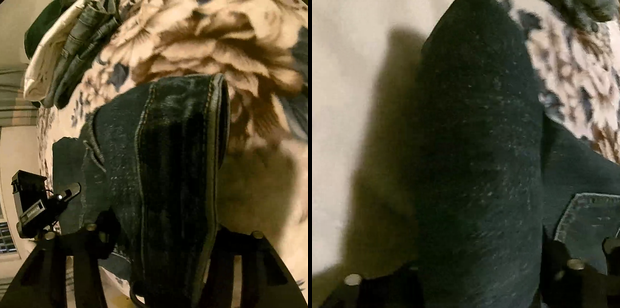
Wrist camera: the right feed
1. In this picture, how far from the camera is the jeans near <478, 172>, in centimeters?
Around 6.6 centimeters
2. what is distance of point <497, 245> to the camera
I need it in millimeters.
Around 62 millimeters
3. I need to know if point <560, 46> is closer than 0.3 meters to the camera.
Yes
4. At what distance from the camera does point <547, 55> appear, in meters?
Around 0.189 meters
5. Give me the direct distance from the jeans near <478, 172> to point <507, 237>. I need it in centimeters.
Around 2.2 centimeters
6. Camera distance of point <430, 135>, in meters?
Around 0.075 meters
